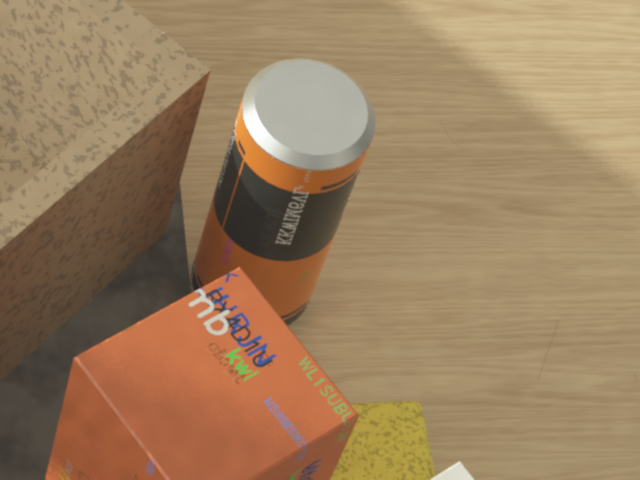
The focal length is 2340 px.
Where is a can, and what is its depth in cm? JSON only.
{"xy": [286, 181], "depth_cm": 90.6}
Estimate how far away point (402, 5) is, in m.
1.123
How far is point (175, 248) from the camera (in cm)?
102.1
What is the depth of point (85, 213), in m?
0.916
